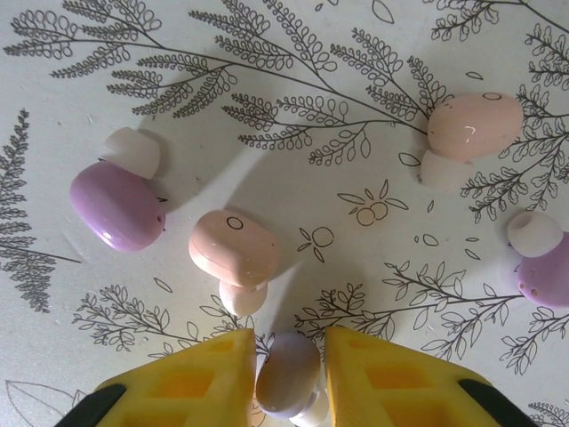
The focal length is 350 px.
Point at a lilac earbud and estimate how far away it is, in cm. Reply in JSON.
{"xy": [289, 374], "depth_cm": 8.6}
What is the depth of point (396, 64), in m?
0.087
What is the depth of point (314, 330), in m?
0.098
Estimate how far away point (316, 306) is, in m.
0.097
